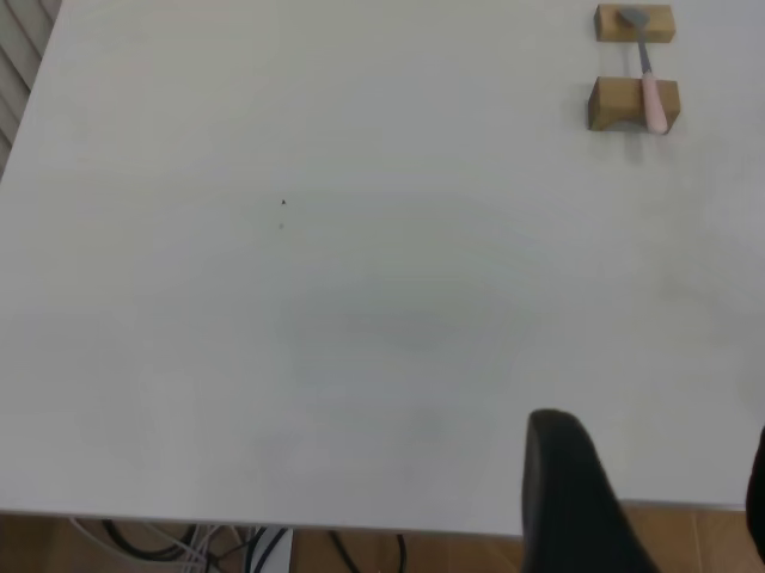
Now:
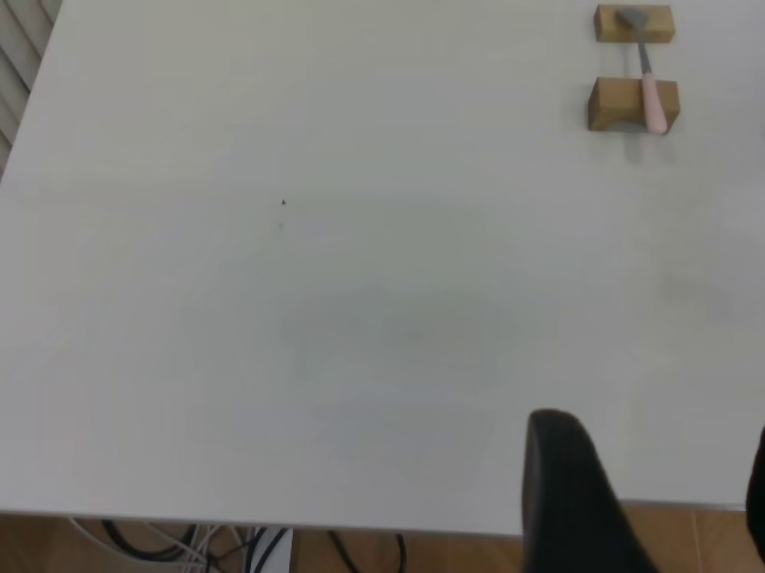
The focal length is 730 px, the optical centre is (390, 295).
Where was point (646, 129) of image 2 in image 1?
[646, 129]
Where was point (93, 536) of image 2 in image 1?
[94, 536]
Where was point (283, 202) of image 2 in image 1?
[283, 202]
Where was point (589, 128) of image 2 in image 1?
[590, 128]
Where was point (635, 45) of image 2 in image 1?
[635, 45]
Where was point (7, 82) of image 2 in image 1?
[7, 82]
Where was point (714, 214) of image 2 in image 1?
[714, 214]
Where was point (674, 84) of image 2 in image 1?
[675, 84]
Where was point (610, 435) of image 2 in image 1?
[609, 435]
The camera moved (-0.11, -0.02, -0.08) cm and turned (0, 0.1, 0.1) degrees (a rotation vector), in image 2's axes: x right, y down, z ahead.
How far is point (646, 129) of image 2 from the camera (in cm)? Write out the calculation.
Match in image 1: (646, 129)
Lens distortion: small
With the camera's turn undone = (646, 129) rotated by (0, -0.1, -0.1) degrees = (644, 129)
Disparity in x = 644 - 646 = -2 px, too small to triangulate
Depth ≈ 58.0 cm
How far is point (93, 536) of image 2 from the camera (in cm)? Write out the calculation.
Match in image 1: (94, 536)
Lens distortion: small
With the camera's turn undone = (94, 536) rotated by (0, -0.1, -0.1) degrees = (93, 537)
Disparity in y = 537 - 536 = 1 px, too small to triangulate
Depth ≈ 149.4 cm
